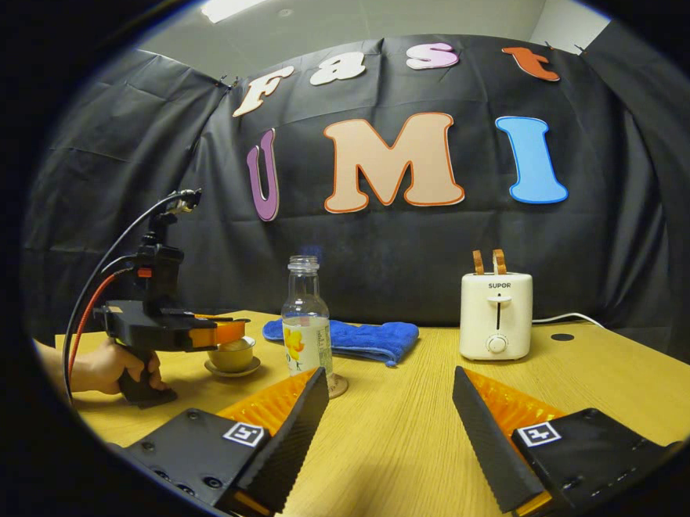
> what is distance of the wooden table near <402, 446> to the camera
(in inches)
6.8 inches.
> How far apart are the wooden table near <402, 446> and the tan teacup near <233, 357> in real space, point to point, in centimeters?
27.4 centimeters.
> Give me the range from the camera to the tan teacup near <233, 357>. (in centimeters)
32.9 centimeters.
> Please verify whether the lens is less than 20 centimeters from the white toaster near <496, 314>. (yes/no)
No.
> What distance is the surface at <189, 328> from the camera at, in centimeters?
26.2 centimeters.
